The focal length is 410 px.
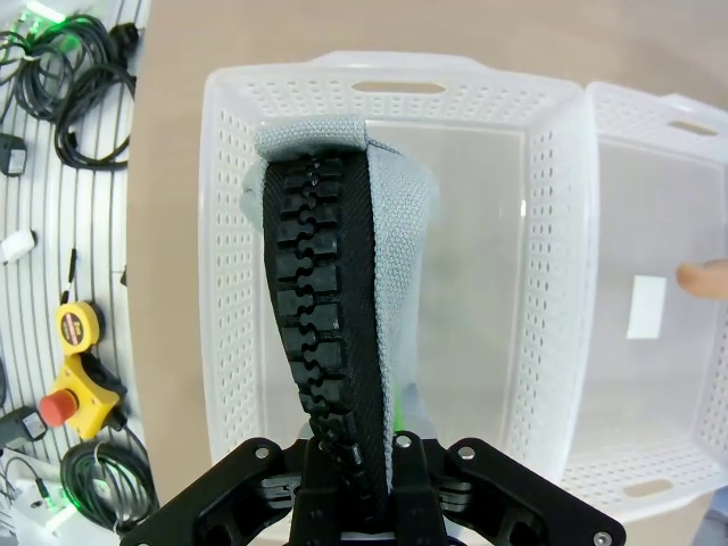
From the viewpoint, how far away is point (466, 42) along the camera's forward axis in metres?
0.26

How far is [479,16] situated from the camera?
0.26m

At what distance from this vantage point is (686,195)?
0.27m

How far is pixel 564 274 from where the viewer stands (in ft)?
0.75

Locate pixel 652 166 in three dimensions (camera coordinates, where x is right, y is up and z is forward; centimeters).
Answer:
(23.1, 9.2, 26.6)

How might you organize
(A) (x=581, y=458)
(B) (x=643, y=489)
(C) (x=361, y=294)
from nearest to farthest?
(C) (x=361, y=294)
(B) (x=643, y=489)
(A) (x=581, y=458)

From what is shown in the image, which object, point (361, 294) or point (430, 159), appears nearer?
point (361, 294)

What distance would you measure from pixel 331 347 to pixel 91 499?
60.5 centimetres

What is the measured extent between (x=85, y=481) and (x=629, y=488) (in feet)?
2.10

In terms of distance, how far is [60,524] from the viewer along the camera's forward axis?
0.39 meters

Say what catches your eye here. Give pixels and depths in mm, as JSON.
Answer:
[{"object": "pouch", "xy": [330, 307], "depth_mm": 76}]

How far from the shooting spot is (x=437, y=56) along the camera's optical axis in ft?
0.64

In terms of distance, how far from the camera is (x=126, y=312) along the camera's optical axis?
43.5 centimetres

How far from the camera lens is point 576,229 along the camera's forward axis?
218 millimetres

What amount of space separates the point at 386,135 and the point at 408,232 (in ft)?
0.64

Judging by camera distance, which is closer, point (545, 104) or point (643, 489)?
point (545, 104)

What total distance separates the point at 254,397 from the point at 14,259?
0.43 meters

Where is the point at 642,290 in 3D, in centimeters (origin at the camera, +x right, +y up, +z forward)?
(22.2, -0.7, 27.8)
